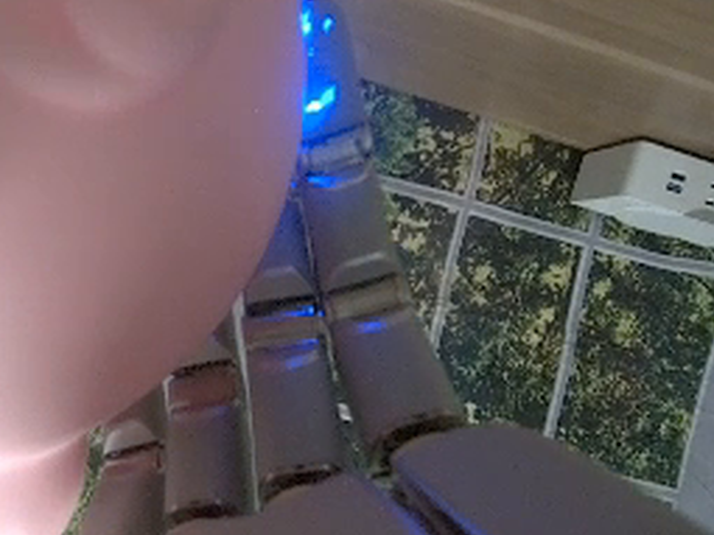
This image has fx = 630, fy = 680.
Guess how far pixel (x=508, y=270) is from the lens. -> 68.2cm
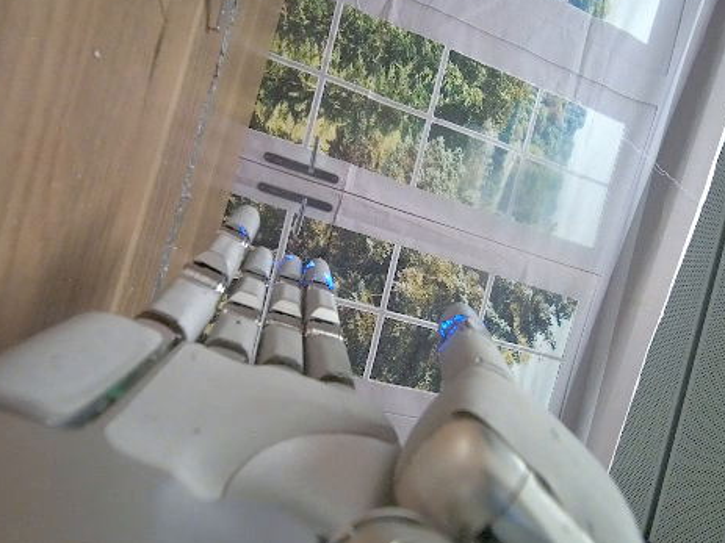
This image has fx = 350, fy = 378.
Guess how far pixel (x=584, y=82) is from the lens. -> 70.8cm
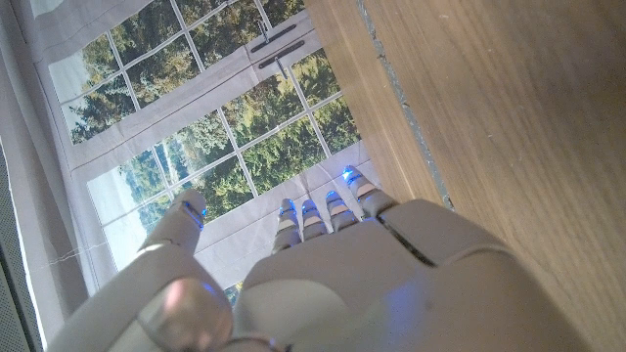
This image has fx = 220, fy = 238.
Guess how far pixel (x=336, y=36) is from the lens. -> 39.5cm
